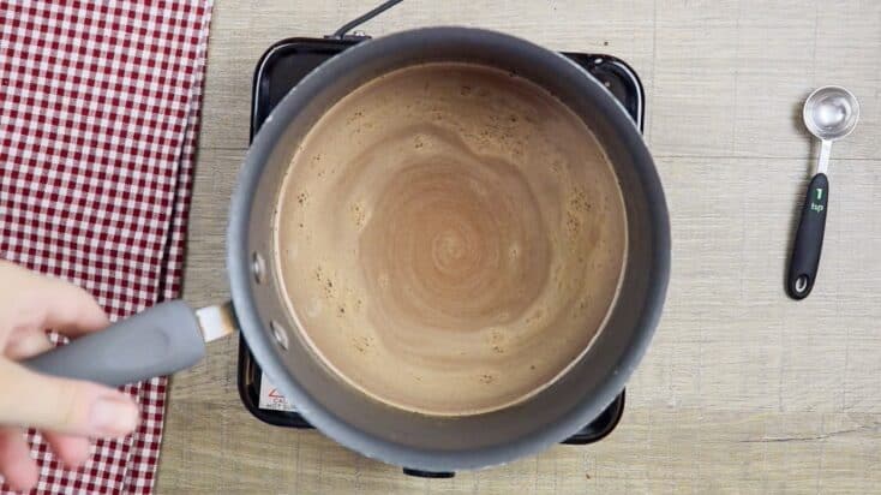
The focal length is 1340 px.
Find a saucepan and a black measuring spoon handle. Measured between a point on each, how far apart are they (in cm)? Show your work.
Saucepan: pixel (277, 326), depth ≈ 67.5 cm
Black measuring spoon handle: pixel (809, 238), depth ≈ 78.4 cm
Difference across the image ≈ 30.1 cm
Depth difference = 78.4 - 67.5 = 10.9 cm
Total distance = √(difference across the image² + depth difference²) = √(30.1² + 10.9²) = 32.0 cm
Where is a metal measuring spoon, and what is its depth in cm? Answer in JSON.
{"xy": [829, 127], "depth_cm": 78.7}
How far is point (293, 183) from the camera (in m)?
0.71
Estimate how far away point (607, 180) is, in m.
0.70
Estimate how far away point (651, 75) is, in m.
0.79
